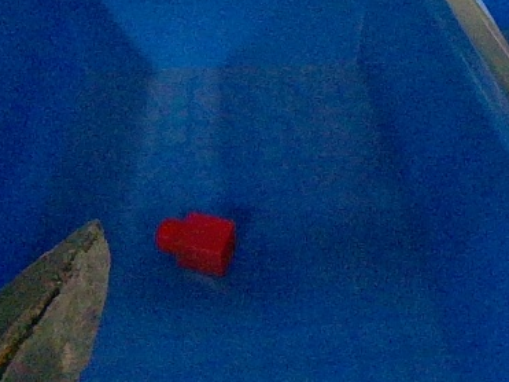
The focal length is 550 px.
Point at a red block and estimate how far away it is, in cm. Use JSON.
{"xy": [198, 242], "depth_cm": 40.8}
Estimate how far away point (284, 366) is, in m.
0.373
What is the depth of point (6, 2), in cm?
43.0
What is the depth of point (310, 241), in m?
0.452
